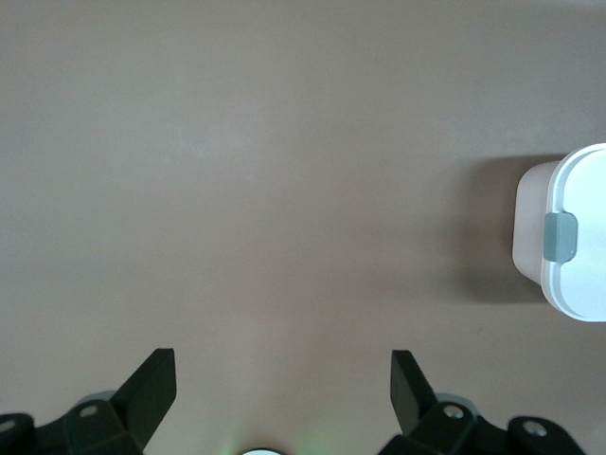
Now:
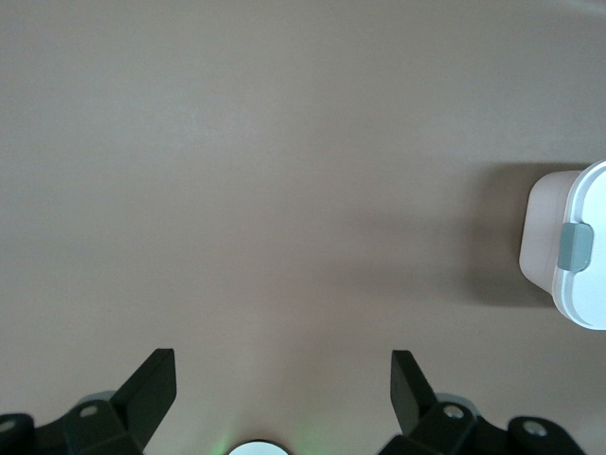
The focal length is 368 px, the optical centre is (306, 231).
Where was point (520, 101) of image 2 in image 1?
[500, 96]
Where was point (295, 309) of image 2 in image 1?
[290, 314]
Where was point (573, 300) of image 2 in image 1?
[562, 292]
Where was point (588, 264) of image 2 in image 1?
[574, 254]
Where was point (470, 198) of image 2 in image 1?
[457, 195]
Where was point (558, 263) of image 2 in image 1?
[544, 255]
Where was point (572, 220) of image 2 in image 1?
[554, 210]
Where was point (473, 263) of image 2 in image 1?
[466, 261]
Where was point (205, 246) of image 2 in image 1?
[199, 257]
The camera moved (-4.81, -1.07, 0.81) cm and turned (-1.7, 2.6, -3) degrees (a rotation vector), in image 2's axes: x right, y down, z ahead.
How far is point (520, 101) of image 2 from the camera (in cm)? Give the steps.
In image 1: (500, 96)
Lens distortion: small
With the camera's turn undone = (500, 96) rotated by (1.7, -2.6, 3) degrees = (488, 97)
Disparity in x = 488 - 520 = -32 px
Pixels from centre = 488 - 306 = 182 px
Depth = (focal length * move right - pixels from centre * move ahead) / disparity = (368 * (-4.81) - 182 * 0.81) / (-32) = (-1770.08 - 147.42) / (-32) = -1917.5 / (-32) = 59.9 cm
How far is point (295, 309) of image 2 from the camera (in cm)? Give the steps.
In image 1: (290, 314)
Lens distortion: small
With the camera's turn undone = (290, 314) rotated by (1.7, -2.6, 3) degrees = (269, 301)
Disparity in x = 269 - 295 = -26 px
Pixels from centre = 269 - 306 = -37 px
Depth = (focal length * move right - pixels from centre * move ahead) / disparity = (368 * (-4.81) - (-37) * 0.81) / (-26) = (-1770.08 - (-29.97)) / (-26) = -1740.11 / (-26) = 66.9 cm
